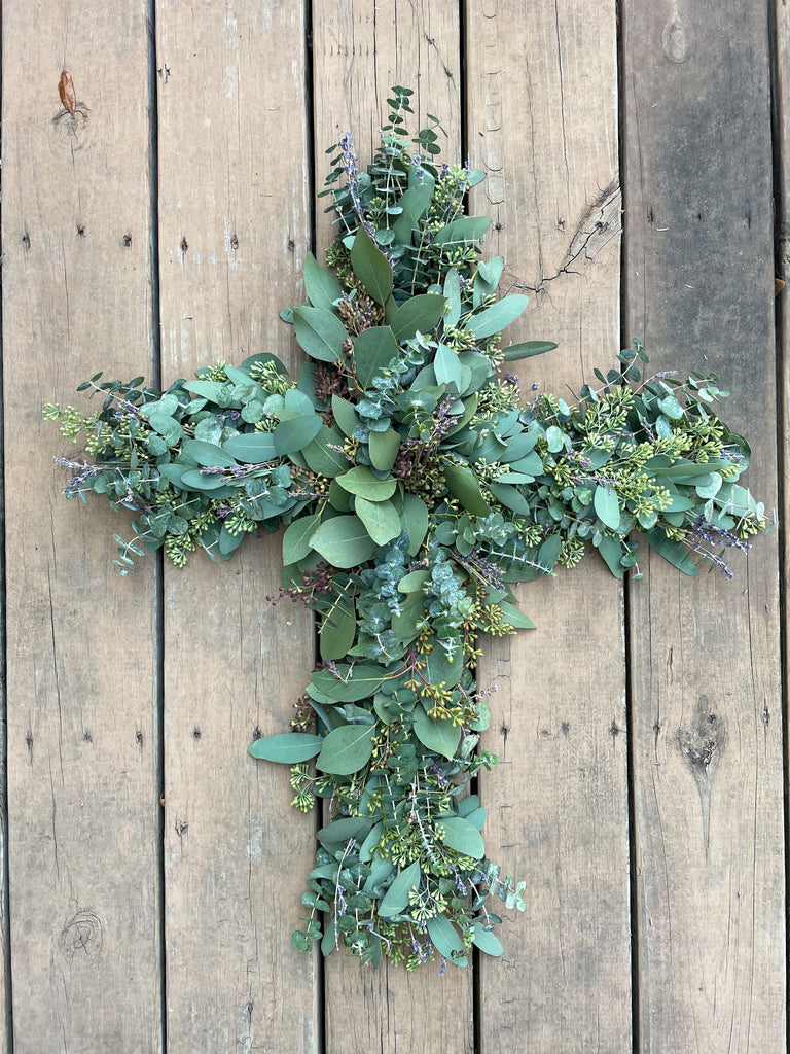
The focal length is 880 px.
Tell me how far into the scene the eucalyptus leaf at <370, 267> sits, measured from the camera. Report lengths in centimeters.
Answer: 76.7 centimeters
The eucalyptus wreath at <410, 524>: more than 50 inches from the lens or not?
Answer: No
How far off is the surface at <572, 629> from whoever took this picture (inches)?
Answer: 33.6 inches
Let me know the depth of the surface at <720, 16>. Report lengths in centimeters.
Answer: 84.5 centimeters
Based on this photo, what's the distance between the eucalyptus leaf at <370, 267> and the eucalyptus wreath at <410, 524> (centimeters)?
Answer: 22.7 centimeters
